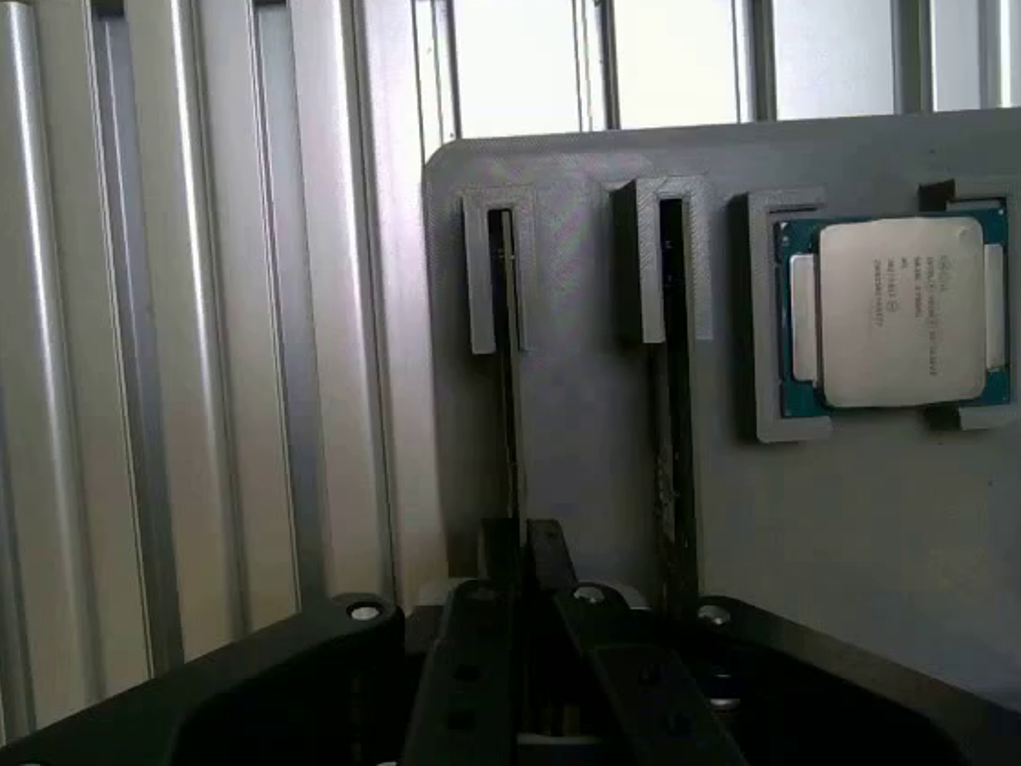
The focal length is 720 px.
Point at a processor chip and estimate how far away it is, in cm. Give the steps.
Pixel: (903, 281)
Opposite edges: (898, 219), (903, 405)
Size in pixels = √((903 - 898)² + (405 - 219)²) = 186 px
Real size ≈ 4.1 cm
Distance = focal length × real size / size in pixels = 720 × 4.1 / 186 = 15.9 cm
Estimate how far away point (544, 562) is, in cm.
12.7
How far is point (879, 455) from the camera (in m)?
0.173
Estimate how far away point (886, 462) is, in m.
0.173
